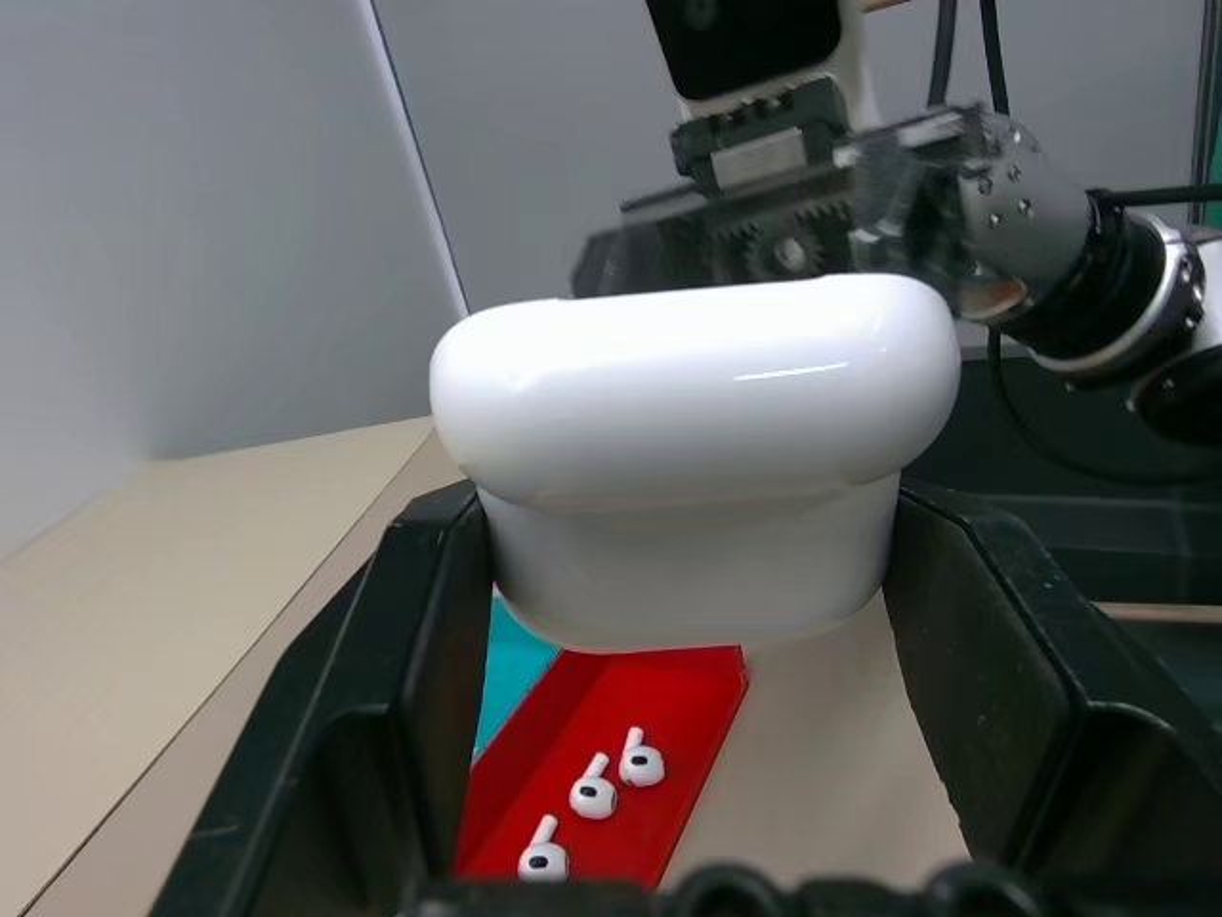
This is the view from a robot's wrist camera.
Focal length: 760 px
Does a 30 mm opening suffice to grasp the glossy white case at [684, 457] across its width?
no
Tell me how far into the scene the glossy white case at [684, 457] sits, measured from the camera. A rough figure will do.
Seen from the camera, the glossy white case at [684, 457] lies at a depth of 7 cm.
